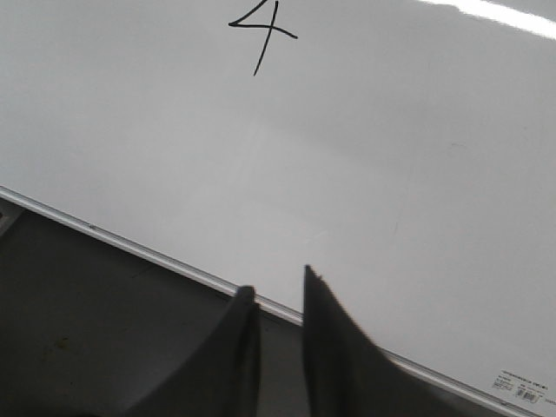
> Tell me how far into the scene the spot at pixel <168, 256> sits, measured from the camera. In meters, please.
approximately 0.536 meters
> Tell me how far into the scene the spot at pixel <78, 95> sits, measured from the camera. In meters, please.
approximately 0.488 meters
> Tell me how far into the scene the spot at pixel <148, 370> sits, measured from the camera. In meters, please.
approximately 1.130 meters
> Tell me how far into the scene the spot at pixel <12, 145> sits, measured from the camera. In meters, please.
approximately 0.551 meters
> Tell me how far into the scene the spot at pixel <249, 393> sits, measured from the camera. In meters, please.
approximately 0.084 meters
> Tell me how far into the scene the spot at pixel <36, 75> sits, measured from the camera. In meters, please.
approximately 0.496 meters
